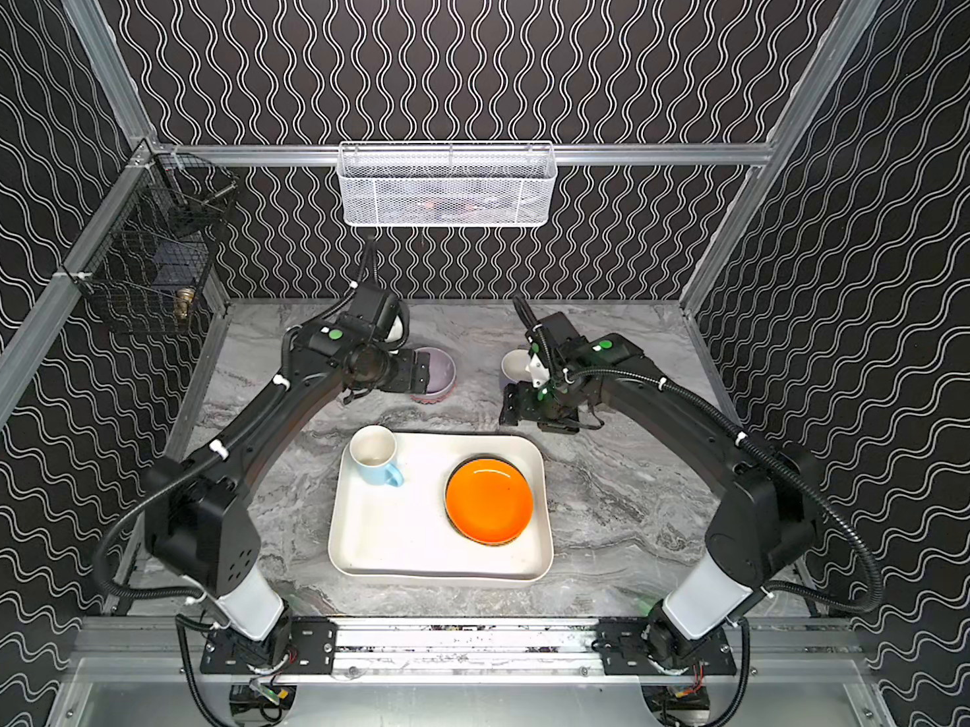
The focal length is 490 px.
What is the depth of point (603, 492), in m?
0.92
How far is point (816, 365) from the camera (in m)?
0.85
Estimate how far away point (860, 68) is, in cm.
78.0
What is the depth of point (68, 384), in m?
0.75
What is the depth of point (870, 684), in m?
0.73
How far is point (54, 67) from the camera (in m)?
0.72
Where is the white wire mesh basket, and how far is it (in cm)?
(446, 184), 61.7 cm
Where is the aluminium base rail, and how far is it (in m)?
(376, 650), 0.770 m
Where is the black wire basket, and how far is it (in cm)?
(150, 265), 96.6 cm
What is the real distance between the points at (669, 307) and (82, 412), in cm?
124.5
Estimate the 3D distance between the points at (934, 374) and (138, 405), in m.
1.24
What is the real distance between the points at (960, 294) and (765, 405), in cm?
55.0
